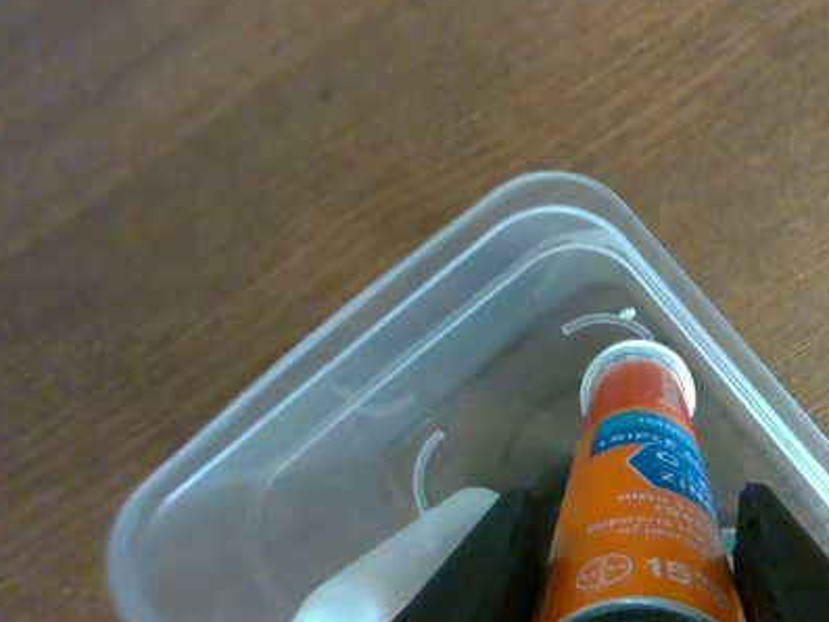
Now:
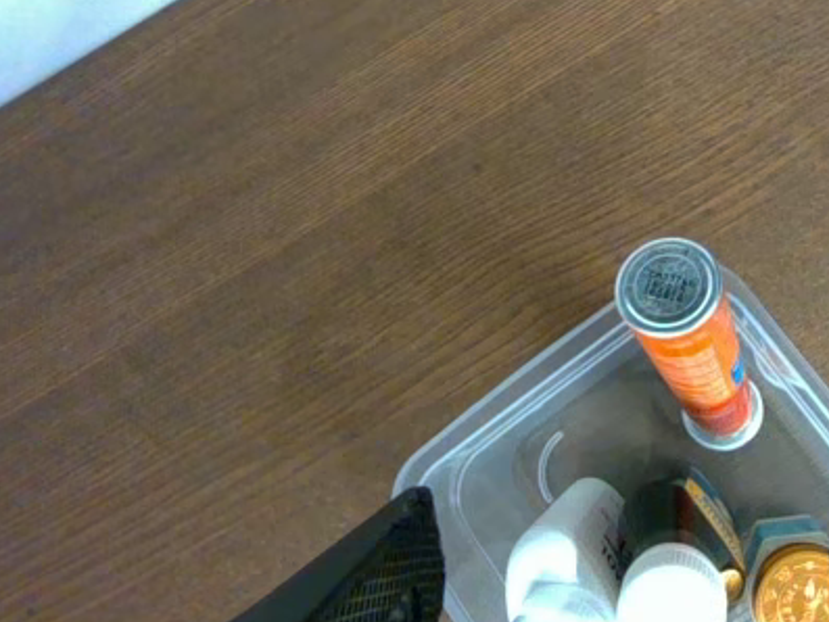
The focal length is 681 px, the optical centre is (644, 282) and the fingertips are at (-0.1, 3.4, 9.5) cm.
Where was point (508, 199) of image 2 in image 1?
[365, 134]
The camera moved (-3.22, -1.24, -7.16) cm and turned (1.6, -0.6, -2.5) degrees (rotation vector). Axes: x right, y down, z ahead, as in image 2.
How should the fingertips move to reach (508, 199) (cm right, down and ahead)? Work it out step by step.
Match in image 1: (365, 134)
Lens distortion: small
With the camera's turn undone = (365, 134) rotated by (-1.6, 0.6, 2.5) degrees = (381, 143)
Disparity in x = 381 - 508 = -127 px
Pixels from centre = 381 - 644 = -263 px
Depth = (focal length * move right - pixels from centre * move ahead) / disparity = (681 * (-3.22) - (-263) * (-7.16)) / (-127) = (-2192.82 - 1883.08) / (-127) = -4075.9 / (-127) = 32.1 cm
Right of the camera = (x - centre x) * depth / focal length = (508 - 644) * 32.1 / 681 = -6.4 cm
Down from the camera = (y - centre y) * depth / focal length = (199 - 282) * 32.1 / 681 = -3.9 cm
Offset = (right, down, depth) - fingertips = (-6.4, -3.9, 32.1) - (-0.1, 3.4, 9.5) = (-6.3, -7.3, 22.6) cm
If I closed now, would that point be between the fingertips? no
